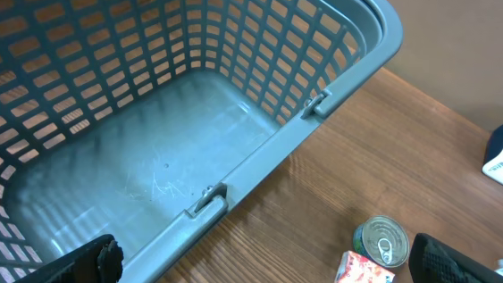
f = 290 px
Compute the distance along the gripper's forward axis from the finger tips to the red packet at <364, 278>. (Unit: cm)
20.7
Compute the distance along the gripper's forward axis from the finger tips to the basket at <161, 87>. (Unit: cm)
39.8
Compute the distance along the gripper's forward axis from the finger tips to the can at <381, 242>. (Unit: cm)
25.1
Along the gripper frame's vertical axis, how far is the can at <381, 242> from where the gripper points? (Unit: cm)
24.1 down
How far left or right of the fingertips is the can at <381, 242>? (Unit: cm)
17.2 to the right
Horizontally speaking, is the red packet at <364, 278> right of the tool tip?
yes
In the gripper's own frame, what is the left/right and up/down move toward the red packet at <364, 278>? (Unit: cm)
13.6 to the right / 26.3 down
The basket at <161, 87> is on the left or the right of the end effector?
left
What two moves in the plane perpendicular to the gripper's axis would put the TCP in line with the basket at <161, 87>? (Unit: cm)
17.1 to the left / 4.8 down
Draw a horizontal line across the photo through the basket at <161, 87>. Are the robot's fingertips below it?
yes
